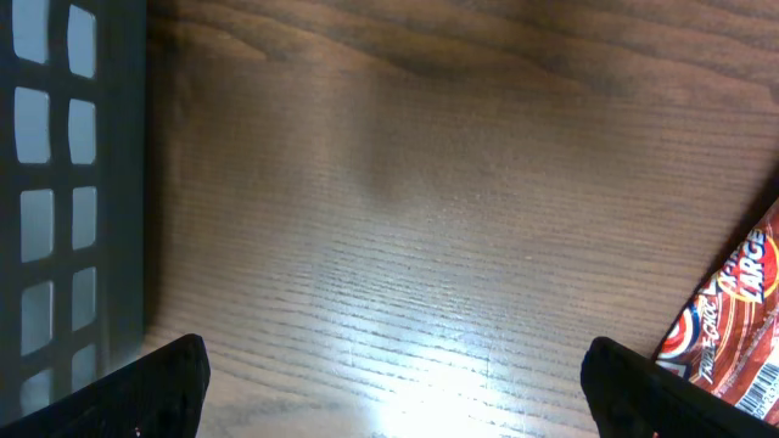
Question: is the gripper right of the brown snack bar
Answer: no

Question: How much further along its pointing direction must the tool tip go to reach the level of the brown snack bar (centimeters)? Digits only.
Answer: 7.4

